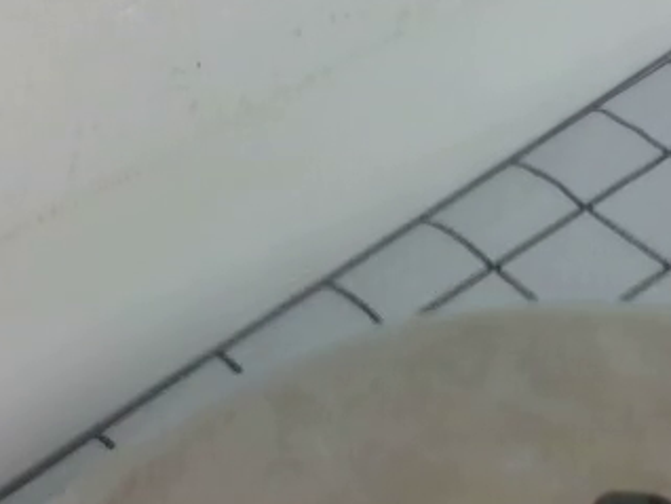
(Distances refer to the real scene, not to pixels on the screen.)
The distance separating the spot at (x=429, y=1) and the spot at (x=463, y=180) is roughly 8.6 cm.
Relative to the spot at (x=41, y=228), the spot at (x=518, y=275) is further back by 10.6 cm.
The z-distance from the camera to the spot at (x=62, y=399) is 38.6 cm.
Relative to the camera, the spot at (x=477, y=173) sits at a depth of 47.5 cm.
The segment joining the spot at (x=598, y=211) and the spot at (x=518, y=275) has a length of 4.8 cm.
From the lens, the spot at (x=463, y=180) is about 47.1 cm away.
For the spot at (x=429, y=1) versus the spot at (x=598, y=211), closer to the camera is the spot at (x=429, y=1).
